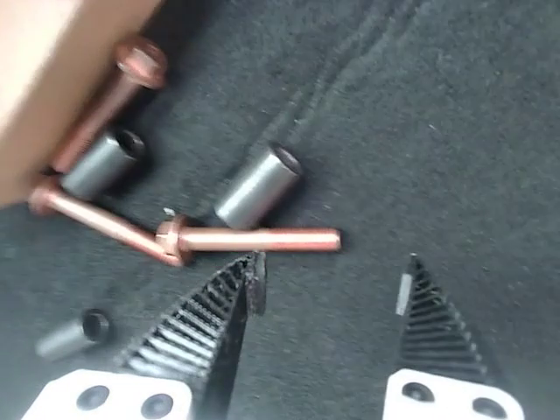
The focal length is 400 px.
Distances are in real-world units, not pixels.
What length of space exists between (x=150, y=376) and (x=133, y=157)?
98 millimetres

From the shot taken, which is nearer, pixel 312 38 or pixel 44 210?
pixel 312 38

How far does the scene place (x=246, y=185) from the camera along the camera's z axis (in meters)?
0.148

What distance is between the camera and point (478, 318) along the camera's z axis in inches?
5.97

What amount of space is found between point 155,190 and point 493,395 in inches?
5.71

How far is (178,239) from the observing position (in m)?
0.164

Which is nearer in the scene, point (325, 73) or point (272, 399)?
point (325, 73)

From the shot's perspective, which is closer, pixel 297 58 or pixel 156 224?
pixel 297 58

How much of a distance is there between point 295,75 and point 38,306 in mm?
193

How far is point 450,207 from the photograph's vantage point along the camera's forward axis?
141 millimetres

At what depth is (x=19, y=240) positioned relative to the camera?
210mm

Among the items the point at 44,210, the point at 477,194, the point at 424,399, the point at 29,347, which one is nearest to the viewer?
the point at 424,399

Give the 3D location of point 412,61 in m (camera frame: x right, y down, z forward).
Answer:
(0.044, -0.046, 0.130)

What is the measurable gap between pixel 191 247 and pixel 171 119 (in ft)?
0.174

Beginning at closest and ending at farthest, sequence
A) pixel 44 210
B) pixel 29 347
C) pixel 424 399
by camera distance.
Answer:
1. pixel 424 399
2. pixel 44 210
3. pixel 29 347

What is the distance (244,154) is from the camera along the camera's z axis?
16.0 cm

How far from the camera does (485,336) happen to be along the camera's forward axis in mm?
153

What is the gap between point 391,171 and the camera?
144mm

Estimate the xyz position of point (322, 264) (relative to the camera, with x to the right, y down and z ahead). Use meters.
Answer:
(0.019, 0.025, 0.166)

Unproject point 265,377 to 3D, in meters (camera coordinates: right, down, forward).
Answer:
(-0.006, 0.087, 0.201)

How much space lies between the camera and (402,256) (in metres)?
0.153

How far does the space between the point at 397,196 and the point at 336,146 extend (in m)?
0.029

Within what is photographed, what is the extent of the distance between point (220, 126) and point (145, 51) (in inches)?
1.48
